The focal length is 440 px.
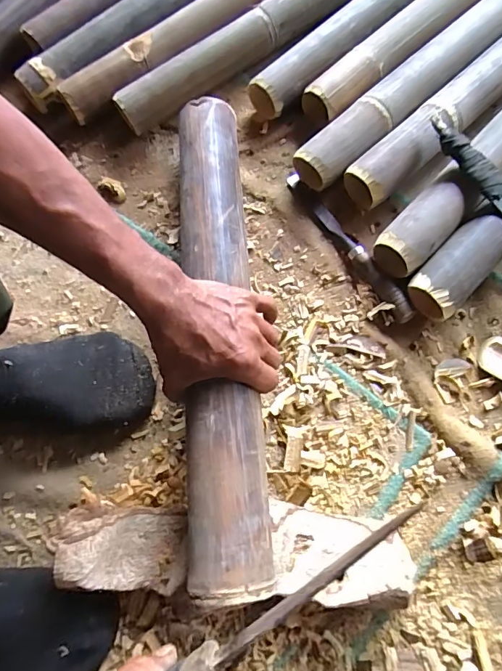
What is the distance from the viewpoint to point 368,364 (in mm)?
511

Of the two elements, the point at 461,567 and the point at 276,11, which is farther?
the point at 276,11

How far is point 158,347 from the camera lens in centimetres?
38.6

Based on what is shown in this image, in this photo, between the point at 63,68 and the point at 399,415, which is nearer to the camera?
the point at 399,415

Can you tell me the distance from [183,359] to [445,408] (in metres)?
0.306

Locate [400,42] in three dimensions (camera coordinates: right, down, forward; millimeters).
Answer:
(203, -400, 560)

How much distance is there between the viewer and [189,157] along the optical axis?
1.638ft

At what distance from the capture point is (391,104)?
0.533 metres

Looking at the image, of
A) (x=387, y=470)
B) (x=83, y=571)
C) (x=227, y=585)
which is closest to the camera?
(x=227, y=585)

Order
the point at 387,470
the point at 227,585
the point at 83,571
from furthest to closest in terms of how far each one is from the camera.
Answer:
1. the point at 387,470
2. the point at 83,571
3. the point at 227,585

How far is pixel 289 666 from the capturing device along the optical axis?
0.443 meters

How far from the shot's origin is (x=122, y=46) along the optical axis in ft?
1.856

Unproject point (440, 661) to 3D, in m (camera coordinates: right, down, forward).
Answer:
(0.186, 0.317, 0.441)

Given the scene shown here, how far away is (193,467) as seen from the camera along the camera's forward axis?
397 mm

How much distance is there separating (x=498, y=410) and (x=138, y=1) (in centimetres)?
70.7

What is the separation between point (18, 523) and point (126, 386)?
7.09 inches

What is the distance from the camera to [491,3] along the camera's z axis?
570 millimetres

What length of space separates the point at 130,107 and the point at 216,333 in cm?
35.3

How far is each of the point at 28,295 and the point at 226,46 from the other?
42.4cm

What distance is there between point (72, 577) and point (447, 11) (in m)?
0.815

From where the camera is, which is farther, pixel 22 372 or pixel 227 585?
pixel 22 372

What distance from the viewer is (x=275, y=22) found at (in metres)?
0.582

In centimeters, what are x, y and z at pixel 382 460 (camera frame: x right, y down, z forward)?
(14.6, 13.5, 48.6)
